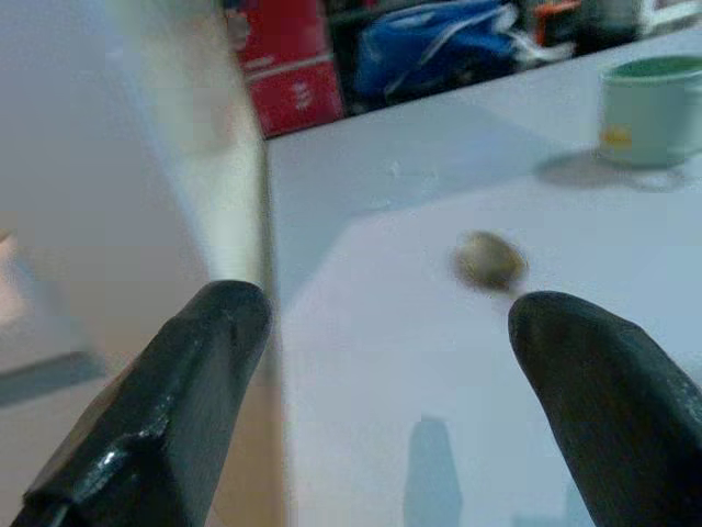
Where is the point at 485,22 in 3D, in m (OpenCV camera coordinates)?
(0.244, -0.450, 0.831)

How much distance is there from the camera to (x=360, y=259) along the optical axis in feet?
1.24

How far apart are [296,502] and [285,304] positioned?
0.532 feet

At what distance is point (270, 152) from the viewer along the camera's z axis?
2.291 ft

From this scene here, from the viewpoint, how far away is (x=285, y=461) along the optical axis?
0.23 metres

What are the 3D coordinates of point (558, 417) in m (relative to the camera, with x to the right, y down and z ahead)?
(0.039, 0.029, 0.084)

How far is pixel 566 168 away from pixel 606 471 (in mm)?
421

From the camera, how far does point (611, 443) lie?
68 millimetres

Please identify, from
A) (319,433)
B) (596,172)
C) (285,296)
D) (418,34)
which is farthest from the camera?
(418,34)

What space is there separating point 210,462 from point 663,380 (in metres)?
0.07

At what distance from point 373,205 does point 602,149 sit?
0.23 meters

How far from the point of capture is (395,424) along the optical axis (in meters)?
0.24

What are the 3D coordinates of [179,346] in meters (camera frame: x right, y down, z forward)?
(-0.027, 0.013, 0.069)

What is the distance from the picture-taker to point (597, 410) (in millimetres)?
72

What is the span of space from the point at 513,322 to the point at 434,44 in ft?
2.78

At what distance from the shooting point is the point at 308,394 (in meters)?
0.27

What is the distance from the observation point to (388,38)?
2.725 feet

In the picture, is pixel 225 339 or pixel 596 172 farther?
pixel 596 172

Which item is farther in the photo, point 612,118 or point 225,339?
point 612,118

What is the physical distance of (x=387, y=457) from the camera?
8.83 inches

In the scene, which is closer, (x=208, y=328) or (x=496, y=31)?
(x=208, y=328)

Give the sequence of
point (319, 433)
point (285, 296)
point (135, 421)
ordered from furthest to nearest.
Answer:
1. point (285, 296)
2. point (319, 433)
3. point (135, 421)

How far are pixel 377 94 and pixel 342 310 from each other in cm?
66.0
